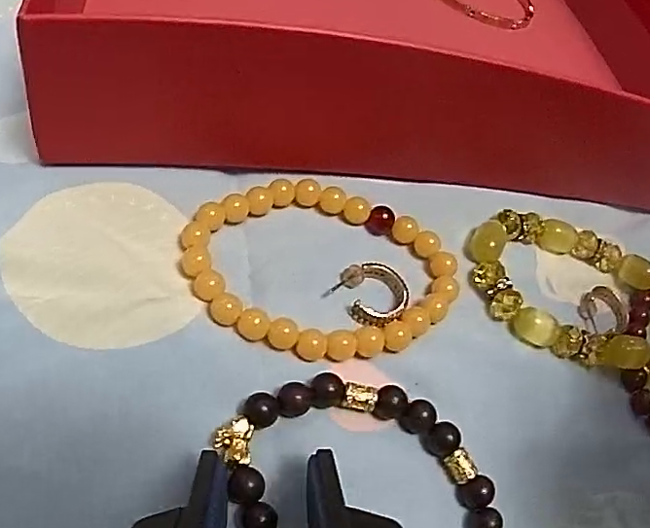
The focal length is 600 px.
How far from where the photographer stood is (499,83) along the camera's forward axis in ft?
0.48

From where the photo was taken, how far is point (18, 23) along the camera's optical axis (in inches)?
4.40

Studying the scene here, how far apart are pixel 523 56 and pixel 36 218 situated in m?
0.21

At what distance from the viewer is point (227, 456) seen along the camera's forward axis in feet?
0.41

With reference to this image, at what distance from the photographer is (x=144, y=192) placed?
0.16 meters

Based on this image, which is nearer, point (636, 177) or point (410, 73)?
point (410, 73)

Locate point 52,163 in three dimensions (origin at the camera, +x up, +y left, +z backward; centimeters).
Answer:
(2.9, 7.4, -15.1)

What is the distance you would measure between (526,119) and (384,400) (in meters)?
0.09

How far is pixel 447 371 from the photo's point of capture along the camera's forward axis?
150 millimetres

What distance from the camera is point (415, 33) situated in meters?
0.23

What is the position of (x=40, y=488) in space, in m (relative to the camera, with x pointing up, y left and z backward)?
(-0.047, 0.060, -0.110)

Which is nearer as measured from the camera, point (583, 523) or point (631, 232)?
point (583, 523)

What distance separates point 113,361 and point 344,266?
65 millimetres

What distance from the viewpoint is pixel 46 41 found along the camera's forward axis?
0.384 feet

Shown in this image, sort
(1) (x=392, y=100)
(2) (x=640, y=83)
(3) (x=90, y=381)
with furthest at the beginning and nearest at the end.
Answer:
(2) (x=640, y=83) → (1) (x=392, y=100) → (3) (x=90, y=381)

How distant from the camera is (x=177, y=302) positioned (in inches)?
5.55

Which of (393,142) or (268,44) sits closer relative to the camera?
(268,44)

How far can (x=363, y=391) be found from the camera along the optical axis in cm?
13.8

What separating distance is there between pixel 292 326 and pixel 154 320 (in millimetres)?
33

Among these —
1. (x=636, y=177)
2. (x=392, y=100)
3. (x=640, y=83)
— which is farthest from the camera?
(x=640, y=83)

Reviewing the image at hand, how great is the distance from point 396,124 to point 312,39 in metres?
0.04

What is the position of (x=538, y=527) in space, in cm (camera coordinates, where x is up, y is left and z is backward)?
(-6.4, -5.5, -13.3)

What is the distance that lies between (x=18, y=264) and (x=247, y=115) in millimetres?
69
